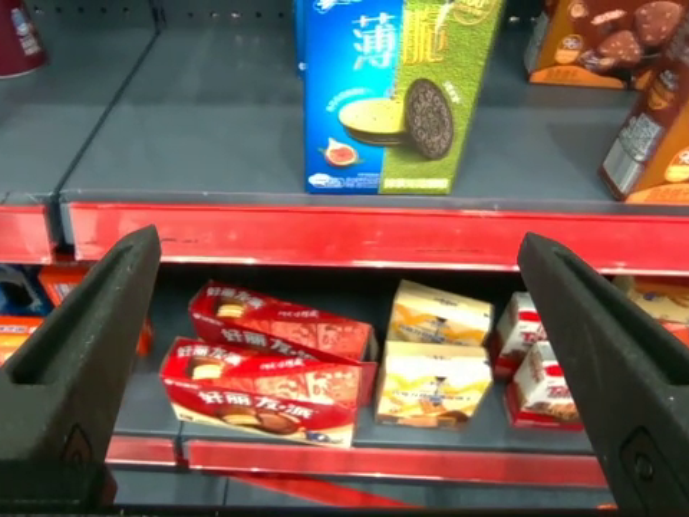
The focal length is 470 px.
Quick one: depth of the surface at (682, 119)? (in mm) approx. 271 mm
Do you think the surface at (475, 254) or the surface at (685, 315) is closer to the camera? the surface at (475, 254)
distance from camera to the surface at (366, 85)? (in mm) approx. 255 mm
Need depth of the surface at (148, 372) from the camera. (in mm) approx. 647 mm
